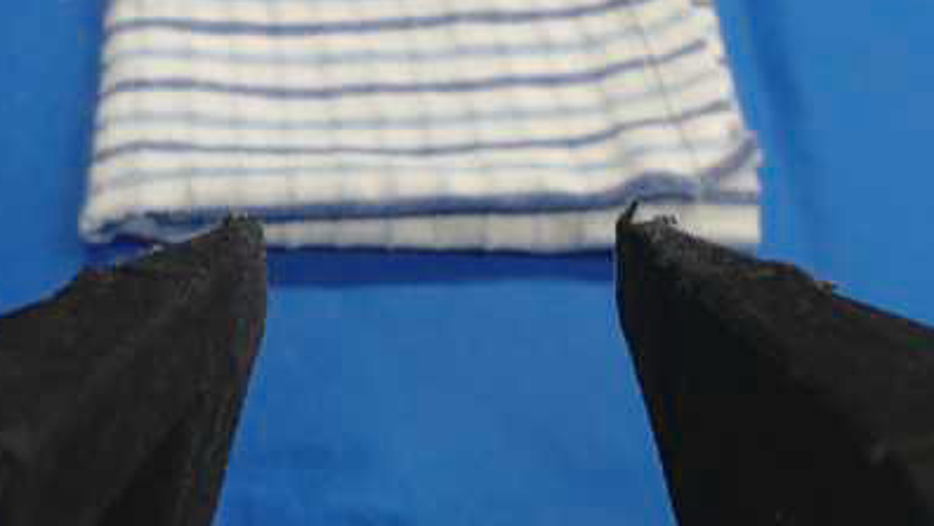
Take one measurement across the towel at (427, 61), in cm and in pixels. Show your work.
True size ~ 18.3 cm
Opposite edges: (102, 61), (727, 61)
Size in pixels = 727 - 102 = 625 px
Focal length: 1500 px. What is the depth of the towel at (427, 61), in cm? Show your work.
Distance from the camera = focal length * true size / size in pixels = 1500 * 18.3 / 625 = 43.9 cm
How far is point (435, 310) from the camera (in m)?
0.40
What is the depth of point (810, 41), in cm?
46.5
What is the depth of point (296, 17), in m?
0.46
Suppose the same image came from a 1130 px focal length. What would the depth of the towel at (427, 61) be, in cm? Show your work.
Distance from the camera = focal length * true size / size in pixels = 1130 * 18.3 / 625 = 33.1 cm
